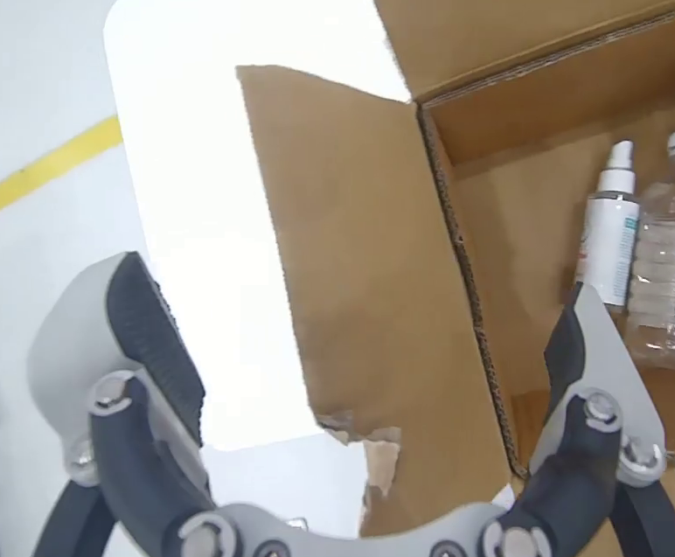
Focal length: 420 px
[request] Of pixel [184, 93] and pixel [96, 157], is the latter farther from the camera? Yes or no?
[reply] yes
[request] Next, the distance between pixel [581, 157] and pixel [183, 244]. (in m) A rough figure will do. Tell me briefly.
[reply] Around 0.43m.
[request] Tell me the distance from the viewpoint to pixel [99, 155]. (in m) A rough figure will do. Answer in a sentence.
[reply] It's roughly 1.37m from the lens.
